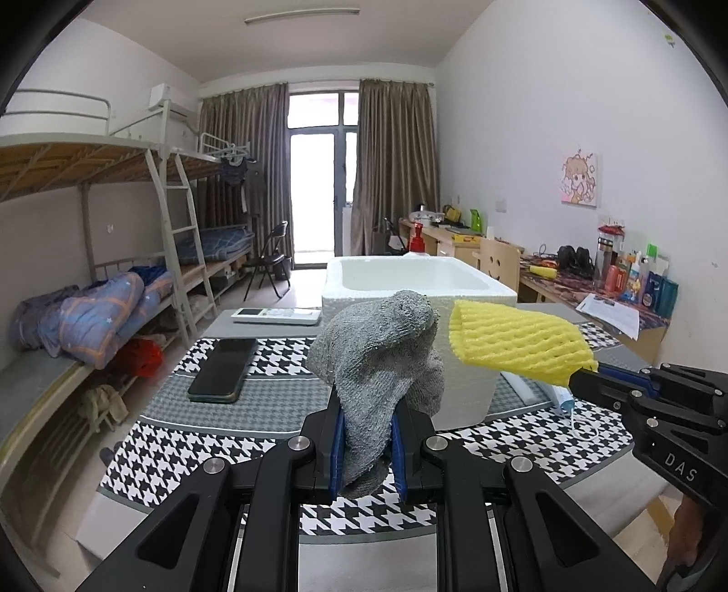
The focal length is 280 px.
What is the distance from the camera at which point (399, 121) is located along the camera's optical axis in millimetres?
3085

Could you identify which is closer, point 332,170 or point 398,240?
point 398,240

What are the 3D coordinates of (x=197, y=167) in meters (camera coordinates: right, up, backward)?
(-1.709, 1.517, -2.158)

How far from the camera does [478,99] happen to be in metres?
1.96

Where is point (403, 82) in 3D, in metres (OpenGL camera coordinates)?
(0.515, 3.258, -2.846)

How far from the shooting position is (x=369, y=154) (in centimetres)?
325.0

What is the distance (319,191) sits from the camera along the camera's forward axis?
11.747ft

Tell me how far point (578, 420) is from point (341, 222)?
12.516 feet

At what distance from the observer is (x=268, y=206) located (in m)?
3.41

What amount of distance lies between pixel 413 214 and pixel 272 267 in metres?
1.76

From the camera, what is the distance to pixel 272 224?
3.51 metres

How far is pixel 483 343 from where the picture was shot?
147 millimetres

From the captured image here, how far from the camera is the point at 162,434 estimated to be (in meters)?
0.26

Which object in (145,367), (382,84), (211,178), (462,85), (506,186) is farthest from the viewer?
(211,178)

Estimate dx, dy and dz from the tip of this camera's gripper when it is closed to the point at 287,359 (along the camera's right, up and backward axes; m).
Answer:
(-0.125, -0.033, -0.303)

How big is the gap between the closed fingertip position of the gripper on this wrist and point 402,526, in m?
0.16

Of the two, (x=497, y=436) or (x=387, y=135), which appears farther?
(x=387, y=135)

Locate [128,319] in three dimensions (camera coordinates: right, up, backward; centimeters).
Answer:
(-123.2, -1.3, -106.2)

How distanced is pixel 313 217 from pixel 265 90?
2093 millimetres

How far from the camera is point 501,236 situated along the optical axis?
2064 mm

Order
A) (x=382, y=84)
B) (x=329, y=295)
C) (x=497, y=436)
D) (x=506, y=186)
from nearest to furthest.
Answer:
(x=329, y=295)
(x=497, y=436)
(x=506, y=186)
(x=382, y=84)

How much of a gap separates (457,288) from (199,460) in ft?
1.20

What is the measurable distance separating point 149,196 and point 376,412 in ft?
11.64

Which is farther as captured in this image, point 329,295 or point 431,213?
point 431,213

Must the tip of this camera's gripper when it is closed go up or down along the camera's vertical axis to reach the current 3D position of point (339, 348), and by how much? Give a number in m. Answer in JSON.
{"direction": "up", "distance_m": 0.023}

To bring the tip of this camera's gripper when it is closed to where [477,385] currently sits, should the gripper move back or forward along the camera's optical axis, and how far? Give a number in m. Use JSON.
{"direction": "forward", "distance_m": 0.137}

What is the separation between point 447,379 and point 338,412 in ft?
0.62
